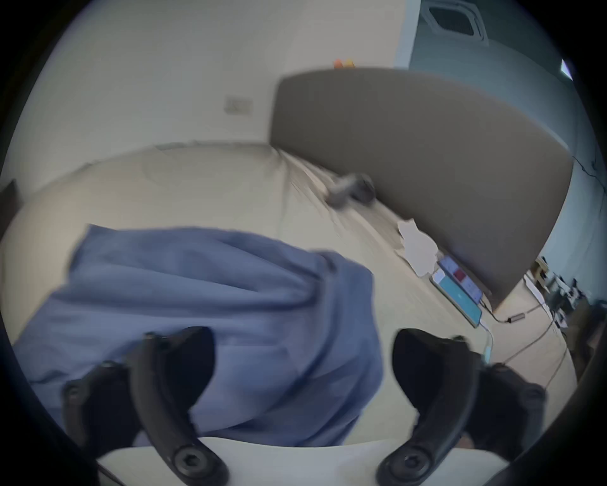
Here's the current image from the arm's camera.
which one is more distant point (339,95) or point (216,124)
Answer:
Point (216,124)
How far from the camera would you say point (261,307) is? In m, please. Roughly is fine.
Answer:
0.18 metres
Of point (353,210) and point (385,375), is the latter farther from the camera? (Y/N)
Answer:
N
